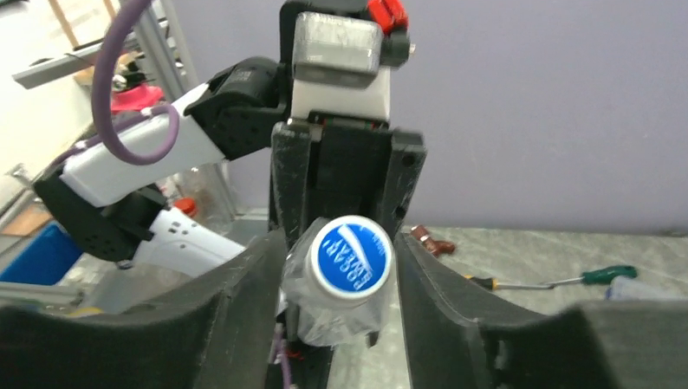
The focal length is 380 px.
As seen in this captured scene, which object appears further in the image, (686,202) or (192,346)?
(686,202)

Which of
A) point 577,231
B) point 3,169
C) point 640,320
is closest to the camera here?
point 640,320

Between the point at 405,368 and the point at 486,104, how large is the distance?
0.434 m

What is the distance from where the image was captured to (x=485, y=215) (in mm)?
749

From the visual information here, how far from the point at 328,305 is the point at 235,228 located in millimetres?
723

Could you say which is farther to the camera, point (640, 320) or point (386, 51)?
point (386, 51)

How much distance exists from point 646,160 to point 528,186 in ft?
0.617

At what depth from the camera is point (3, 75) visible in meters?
2.078

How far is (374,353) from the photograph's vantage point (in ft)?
1.926

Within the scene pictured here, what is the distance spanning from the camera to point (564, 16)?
49.9 centimetres

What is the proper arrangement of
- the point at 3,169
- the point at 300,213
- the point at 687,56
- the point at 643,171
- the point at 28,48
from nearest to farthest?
the point at 300,213 → the point at 687,56 → the point at 643,171 → the point at 3,169 → the point at 28,48

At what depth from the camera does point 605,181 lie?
0.656 metres

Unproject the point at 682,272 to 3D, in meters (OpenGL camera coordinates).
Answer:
(0.578, -0.133, -0.621)

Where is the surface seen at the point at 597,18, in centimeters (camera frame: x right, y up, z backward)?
(34.3, 23.8, -49.4)

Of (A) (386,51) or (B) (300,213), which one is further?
(B) (300,213)

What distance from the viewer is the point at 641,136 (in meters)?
0.592

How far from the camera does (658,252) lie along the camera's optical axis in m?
0.655

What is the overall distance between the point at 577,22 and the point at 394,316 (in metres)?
0.515

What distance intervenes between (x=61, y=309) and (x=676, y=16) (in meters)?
1.092

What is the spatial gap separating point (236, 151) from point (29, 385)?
29.6 cm

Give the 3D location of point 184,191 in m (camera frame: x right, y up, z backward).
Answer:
(-0.339, 0.007, -0.804)

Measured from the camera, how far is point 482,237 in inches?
28.68

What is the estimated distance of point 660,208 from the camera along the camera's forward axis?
674mm
